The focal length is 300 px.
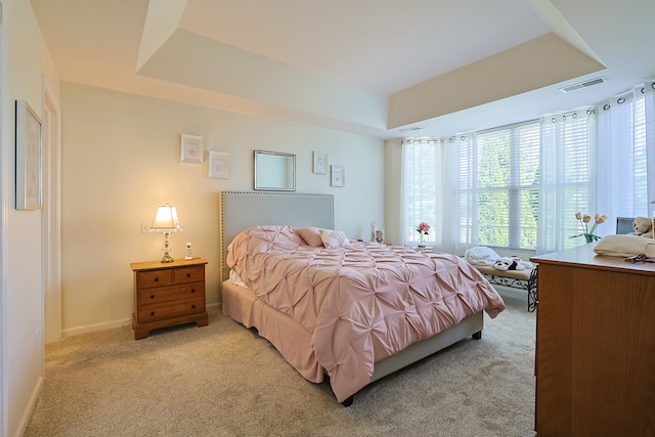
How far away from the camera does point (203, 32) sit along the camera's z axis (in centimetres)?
286

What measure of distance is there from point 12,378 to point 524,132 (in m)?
5.63

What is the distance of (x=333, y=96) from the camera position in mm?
3965

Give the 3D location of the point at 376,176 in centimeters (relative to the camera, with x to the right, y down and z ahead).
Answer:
(87, -75, 536)

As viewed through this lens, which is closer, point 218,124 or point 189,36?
point 189,36

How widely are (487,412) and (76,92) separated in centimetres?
429

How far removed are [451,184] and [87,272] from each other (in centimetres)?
502

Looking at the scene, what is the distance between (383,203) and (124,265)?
402 centimetres

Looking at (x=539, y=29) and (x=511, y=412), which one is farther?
(x=539, y=29)

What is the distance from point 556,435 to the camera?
51.7 inches

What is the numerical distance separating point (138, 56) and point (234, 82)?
0.93 m

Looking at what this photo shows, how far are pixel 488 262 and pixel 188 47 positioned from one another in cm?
434

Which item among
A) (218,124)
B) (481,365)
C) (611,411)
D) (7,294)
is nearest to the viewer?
(611,411)

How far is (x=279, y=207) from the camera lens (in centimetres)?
403

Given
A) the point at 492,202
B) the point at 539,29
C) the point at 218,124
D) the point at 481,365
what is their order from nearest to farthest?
the point at 481,365, the point at 539,29, the point at 218,124, the point at 492,202

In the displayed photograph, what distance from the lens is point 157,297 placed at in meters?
2.89

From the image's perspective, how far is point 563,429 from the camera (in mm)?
1298

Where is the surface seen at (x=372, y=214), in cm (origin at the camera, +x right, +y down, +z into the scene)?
(79, -7, 530)

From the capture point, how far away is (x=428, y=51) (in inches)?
128

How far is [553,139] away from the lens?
3.97 metres

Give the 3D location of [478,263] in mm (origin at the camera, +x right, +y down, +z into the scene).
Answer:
(2058, 614, 4070)

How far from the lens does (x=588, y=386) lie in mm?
1234

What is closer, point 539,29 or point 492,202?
point 539,29
